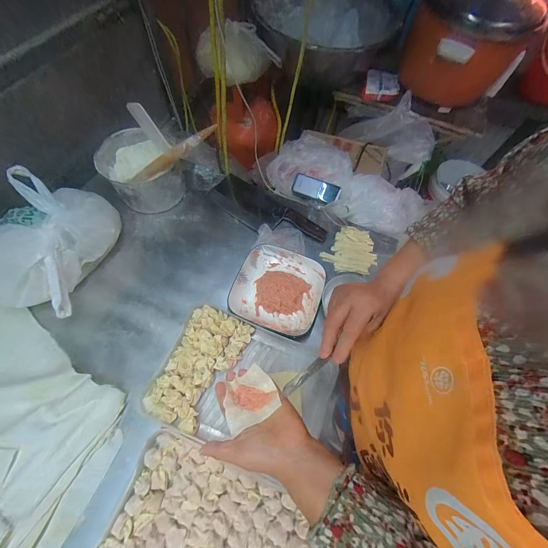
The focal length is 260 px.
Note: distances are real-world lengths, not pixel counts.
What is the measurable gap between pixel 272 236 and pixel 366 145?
550 mm

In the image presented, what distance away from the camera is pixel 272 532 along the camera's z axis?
38.2 centimetres

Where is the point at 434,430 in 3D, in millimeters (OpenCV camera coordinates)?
(107, 105, 173)

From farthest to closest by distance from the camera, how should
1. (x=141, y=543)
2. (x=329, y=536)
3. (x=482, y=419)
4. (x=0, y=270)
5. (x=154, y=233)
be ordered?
(x=154, y=233) → (x=0, y=270) → (x=141, y=543) → (x=329, y=536) → (x=482, y=419)

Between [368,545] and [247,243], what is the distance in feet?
1.68

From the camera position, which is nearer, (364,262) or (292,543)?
(292,543)

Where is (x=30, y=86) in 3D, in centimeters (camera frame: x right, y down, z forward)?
(-50.2, -38.8, 53.4)

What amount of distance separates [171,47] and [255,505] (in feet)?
3.75

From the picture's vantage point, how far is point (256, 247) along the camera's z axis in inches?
22.64

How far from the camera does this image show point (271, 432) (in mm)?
305

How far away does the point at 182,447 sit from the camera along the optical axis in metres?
0.42

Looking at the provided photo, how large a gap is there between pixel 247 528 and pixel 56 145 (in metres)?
0.88

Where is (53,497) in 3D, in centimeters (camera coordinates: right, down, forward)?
(-33.5, 34.0, 39.3)

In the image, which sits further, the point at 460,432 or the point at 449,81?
the point at 449,81

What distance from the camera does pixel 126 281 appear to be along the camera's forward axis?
0.56 m

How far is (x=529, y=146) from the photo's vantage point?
0.28m

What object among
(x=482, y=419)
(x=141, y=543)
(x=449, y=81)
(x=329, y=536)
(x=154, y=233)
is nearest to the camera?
(x=482, y=419)

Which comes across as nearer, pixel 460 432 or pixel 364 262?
pixel 460 432

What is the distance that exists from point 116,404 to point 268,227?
1.506 feet

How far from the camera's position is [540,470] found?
13.6 cm

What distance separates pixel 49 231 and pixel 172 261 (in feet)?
0.71

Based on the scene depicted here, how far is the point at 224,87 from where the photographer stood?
508 mm

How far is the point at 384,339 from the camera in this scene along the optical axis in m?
0.27
